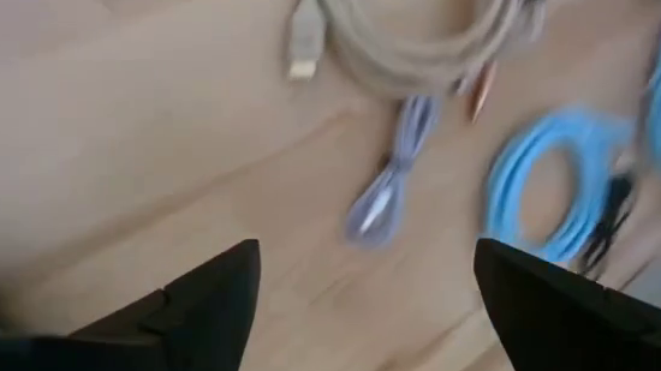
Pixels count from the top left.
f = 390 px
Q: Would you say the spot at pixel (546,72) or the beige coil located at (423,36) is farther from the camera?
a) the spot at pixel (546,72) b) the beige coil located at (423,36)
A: a) the spot at pixel (546,72)
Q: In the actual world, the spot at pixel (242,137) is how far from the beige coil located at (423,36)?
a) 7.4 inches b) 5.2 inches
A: b) 5.2 inches
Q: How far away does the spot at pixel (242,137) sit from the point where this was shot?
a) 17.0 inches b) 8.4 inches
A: b) 8.4 inches
